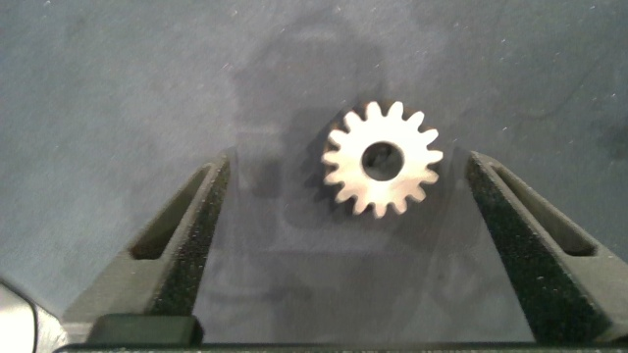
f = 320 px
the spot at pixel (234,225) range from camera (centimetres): 14.7
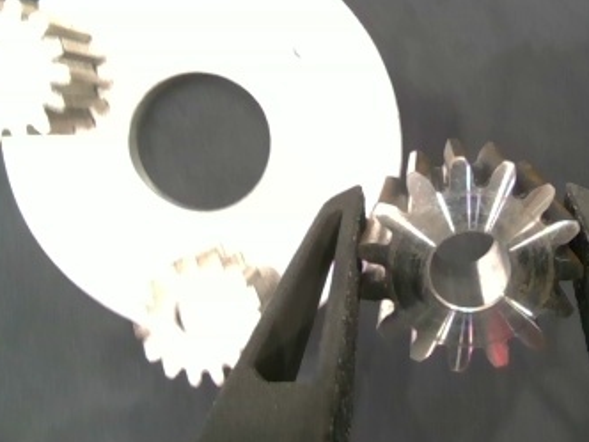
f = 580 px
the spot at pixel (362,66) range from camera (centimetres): 19.5
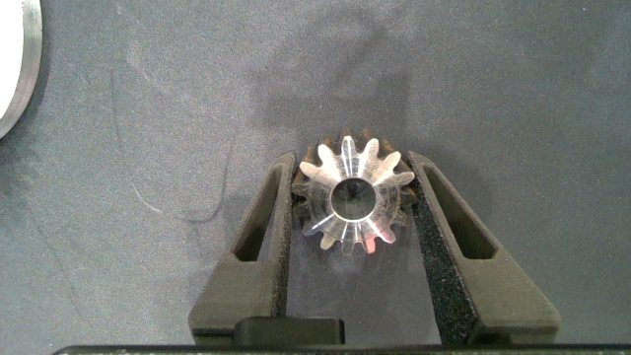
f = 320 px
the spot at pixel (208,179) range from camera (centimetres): 13.3
